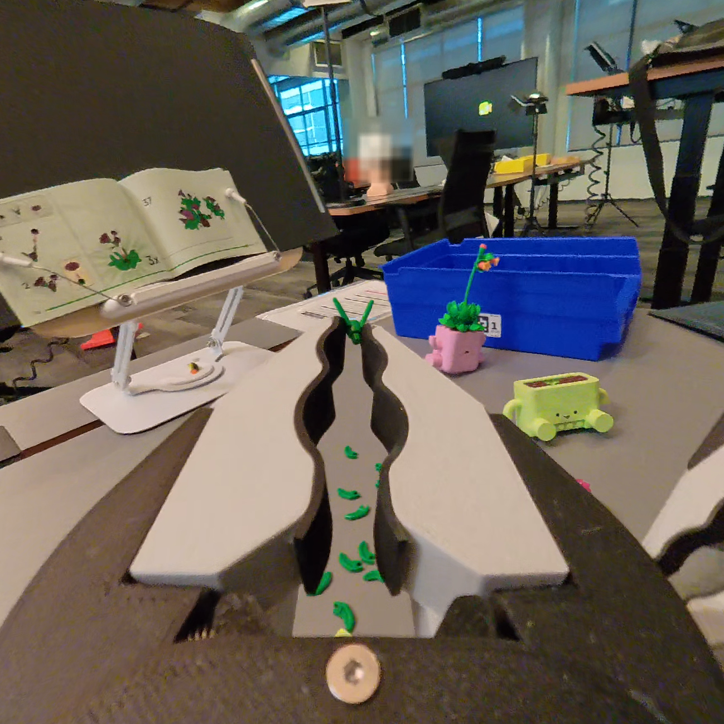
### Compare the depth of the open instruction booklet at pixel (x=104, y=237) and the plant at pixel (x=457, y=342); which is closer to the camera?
the open instruction booklet

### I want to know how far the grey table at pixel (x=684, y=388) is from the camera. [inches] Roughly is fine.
17 inches

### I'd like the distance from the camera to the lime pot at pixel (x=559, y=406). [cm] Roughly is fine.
37 centimeters

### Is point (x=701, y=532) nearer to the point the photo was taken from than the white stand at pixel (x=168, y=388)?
yes

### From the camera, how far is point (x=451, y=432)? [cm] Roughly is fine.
9 centimeters

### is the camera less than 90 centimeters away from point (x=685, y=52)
no

